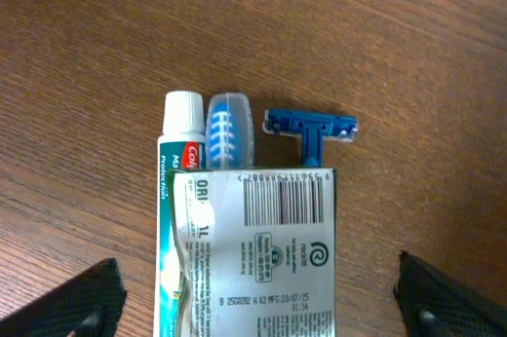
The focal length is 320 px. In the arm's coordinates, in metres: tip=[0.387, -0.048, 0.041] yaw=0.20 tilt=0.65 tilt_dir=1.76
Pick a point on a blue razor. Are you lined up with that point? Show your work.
Blue razor: pixel (313, 126)
Going straight down, the gripper lands at: (260, 271)
Gap right in the image: about 0.023 m
Gap up in the image: about 0.060 m
Image right, in the arm's axes = (cos(yaw), sin(yaw)) = (cos(0.20), sin(0.20)) = (0.980, 0.199)
Image up, in the arm's axes = (-sin(yaw), cos(yaw)) = (-0.199, 0.980)
Move = gap right * image right + gap up * image up = 0.023 * (0.980, 0.199) + 0.060 * (-0.199, 0.980) = (0.011, 0.063) m
Target = tip + move = (0.387, -0.048) + (0.011, 0.063) = (0.398, 0.015) m
Length of the move = sqrt(0.011^2 + 0.063^2) = 0.064 m
Lined up (within 0.02 m)? 0.064 >= 0.02, so no
